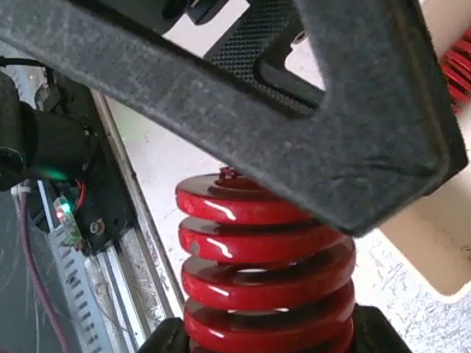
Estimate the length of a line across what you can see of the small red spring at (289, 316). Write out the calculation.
Real size ~ 2.9 cm
Opposite edges: (184, 316), (351, 316)
Size in the image = 351 - 184 = 167 px
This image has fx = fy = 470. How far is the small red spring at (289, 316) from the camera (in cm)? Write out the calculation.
Distance from the camera = focal length * real size / size in the image = 470 * 2.9 / 167 = 8.2 cm
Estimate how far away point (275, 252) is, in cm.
7.6
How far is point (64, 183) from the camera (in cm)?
44.0
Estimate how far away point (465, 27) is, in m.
0.252
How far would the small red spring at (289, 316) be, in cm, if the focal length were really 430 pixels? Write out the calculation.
Distance from the camera = focal length * real size / size in the image = 430 * 2.9 / 167 = 7.5 cm
